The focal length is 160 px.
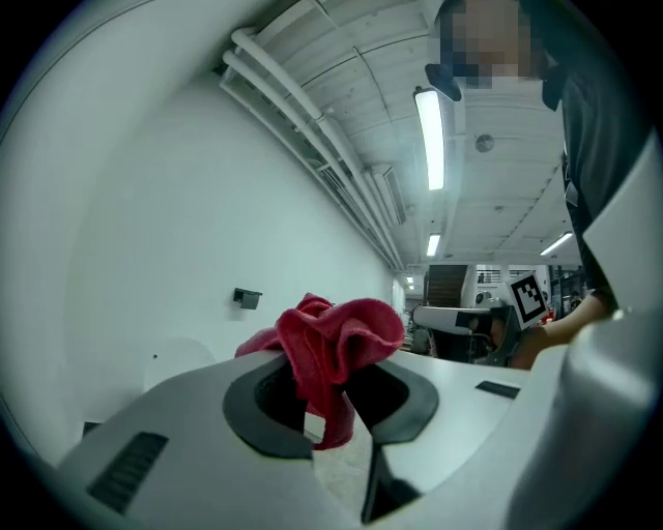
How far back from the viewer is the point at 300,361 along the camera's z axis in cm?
7.9

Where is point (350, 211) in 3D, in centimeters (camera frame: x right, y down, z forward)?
(34.9, -80.3, 225.4)

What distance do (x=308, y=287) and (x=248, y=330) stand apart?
0.716 meters

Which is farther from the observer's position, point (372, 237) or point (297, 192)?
point (372, 237)

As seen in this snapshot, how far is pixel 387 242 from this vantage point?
9.879ft

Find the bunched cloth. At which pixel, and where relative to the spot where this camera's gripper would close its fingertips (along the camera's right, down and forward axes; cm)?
(333, 348), offset (-0.5, -0.6, -2.7)

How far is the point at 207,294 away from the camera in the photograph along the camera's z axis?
815mm

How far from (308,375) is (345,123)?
1.915 m

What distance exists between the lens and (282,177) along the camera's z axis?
1292mm

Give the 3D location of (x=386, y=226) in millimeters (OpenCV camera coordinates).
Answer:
(1002, -660, 2496)

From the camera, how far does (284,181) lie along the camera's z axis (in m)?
1.314

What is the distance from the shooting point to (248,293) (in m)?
0.952

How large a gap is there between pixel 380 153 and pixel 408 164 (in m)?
0.365

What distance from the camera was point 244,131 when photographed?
939mm

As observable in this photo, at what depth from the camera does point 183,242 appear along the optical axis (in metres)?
0.702

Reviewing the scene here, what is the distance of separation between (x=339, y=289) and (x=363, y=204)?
1.192 meters

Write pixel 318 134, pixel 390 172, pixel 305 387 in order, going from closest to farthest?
pixel 305 387, pixel 318 134, pixel 390 172

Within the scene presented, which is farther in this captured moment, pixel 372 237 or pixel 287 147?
pixel 372 237
